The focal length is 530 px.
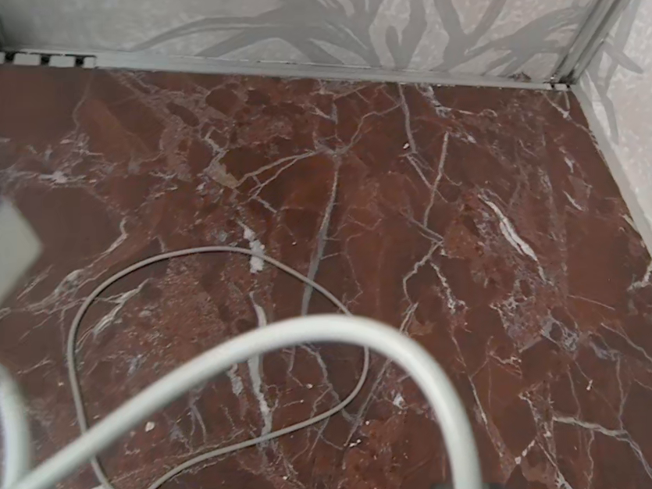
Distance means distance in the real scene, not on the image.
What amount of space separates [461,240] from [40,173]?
40.1 centimetres

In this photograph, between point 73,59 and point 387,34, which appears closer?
point 73,59

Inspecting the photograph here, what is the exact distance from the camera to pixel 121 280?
1.682 ft

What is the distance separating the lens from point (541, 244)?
582 mm

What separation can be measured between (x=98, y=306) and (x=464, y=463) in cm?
45.7

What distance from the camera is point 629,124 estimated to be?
660 mm

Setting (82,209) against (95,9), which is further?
(95,9)

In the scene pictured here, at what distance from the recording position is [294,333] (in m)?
0.15

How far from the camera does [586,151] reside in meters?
0.66

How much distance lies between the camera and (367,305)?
1.720 feet

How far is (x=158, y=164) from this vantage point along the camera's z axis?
1.872ft

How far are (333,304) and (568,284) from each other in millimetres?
265

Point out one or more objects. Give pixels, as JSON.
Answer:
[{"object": "white cable", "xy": [254, 342]}]

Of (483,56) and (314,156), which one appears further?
(483,56)

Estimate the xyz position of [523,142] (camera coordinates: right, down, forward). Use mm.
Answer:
(261, -126, 655)

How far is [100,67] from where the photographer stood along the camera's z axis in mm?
666

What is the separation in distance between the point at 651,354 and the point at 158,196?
536 millimetres

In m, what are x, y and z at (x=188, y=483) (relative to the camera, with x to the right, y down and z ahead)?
(-0.094, 0.164, 0.443)
